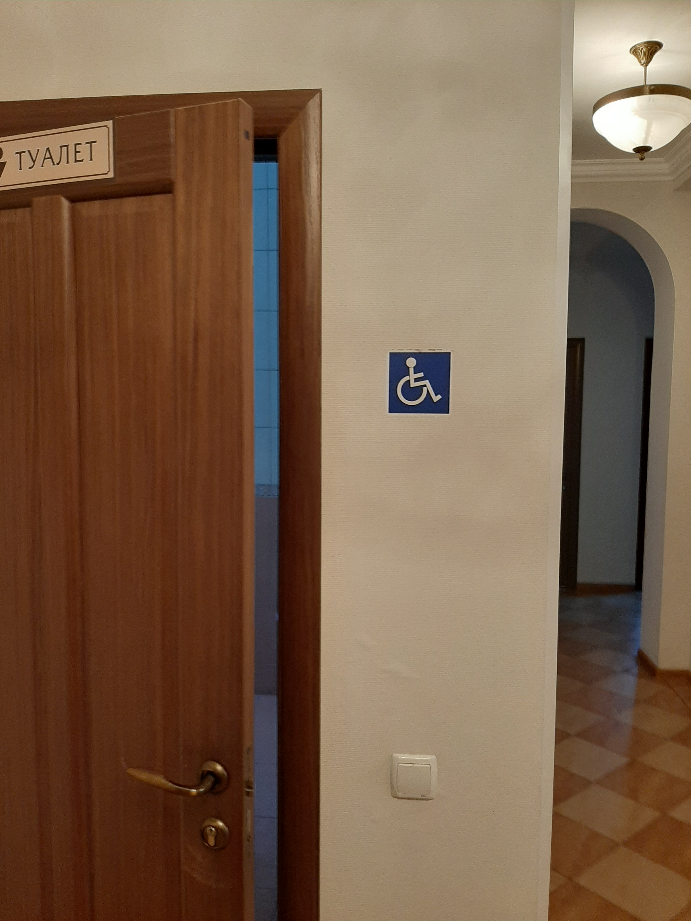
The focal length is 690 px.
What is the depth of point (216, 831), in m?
1.069
